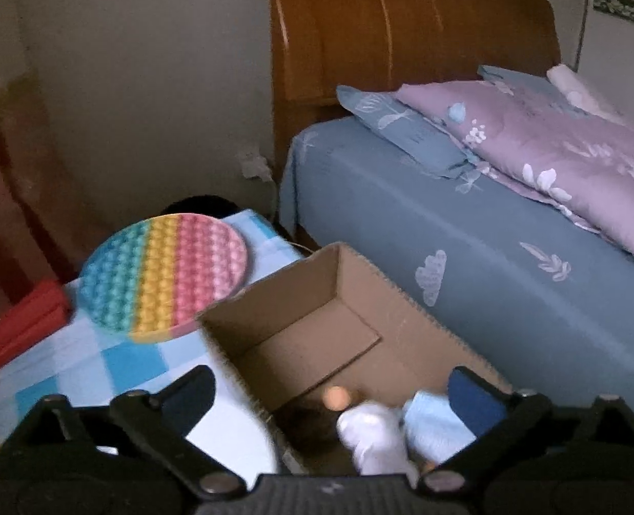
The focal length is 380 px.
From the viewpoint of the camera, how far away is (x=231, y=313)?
27.5 centimetres

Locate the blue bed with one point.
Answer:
(515, 269)

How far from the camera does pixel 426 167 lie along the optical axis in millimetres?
826

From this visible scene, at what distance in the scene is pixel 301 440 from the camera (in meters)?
0.246

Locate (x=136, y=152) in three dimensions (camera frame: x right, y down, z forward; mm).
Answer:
(-506, -296, 956)

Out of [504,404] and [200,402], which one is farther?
[200,402]

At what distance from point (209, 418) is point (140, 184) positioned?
985mm

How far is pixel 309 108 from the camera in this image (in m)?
0.997

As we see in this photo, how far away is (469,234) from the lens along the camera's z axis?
2.091 ft

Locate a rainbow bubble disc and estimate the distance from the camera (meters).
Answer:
(164, 275), 0.375 meters

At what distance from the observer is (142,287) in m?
0.363

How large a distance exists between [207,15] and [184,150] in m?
0.400

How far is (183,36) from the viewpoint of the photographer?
84.3cm

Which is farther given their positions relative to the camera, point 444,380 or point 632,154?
point 632,154

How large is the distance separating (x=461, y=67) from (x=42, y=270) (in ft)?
4.591

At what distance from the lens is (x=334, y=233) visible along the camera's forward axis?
3.185ft

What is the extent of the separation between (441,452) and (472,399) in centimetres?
12.1

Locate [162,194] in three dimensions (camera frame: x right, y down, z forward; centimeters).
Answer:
(-46.7, -19.1, 107.8)

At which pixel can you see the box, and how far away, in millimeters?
[336, 305], 343 millimeters

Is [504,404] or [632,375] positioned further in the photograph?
[632,375]
